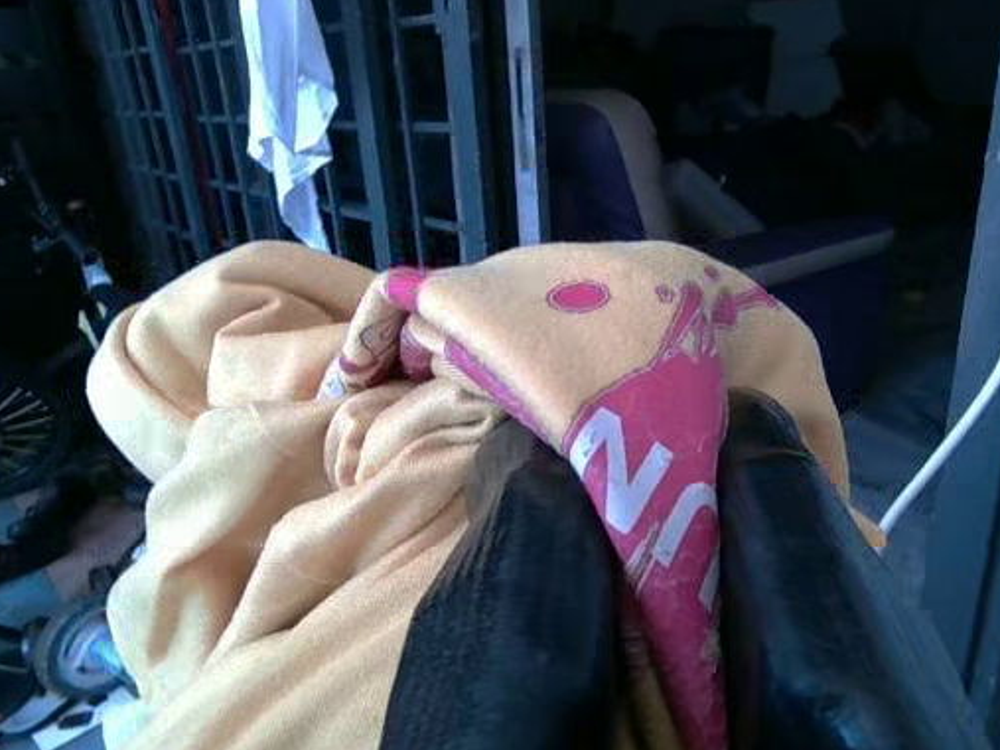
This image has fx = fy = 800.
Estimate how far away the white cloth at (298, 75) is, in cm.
103.7
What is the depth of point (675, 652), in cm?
6.2
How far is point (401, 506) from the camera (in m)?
0.102
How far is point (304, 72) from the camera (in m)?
1.070
